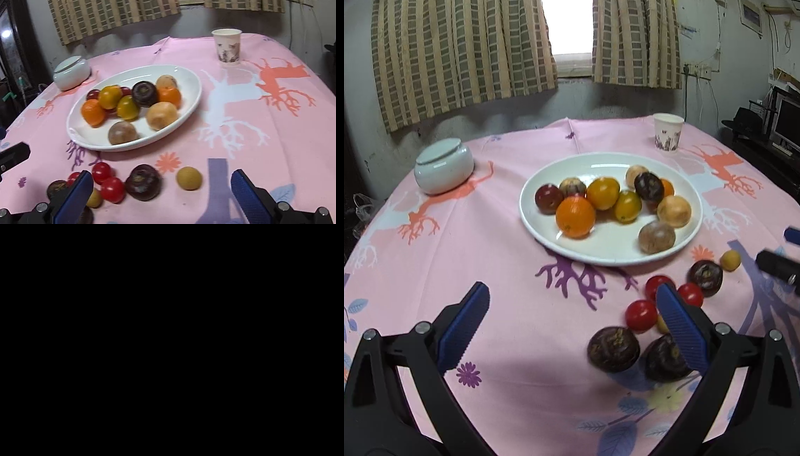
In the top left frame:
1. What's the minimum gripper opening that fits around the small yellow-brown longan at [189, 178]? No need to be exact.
Roughly 3 centimeters.
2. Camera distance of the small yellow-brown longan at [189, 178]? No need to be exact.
Roughly 16 centimeters.
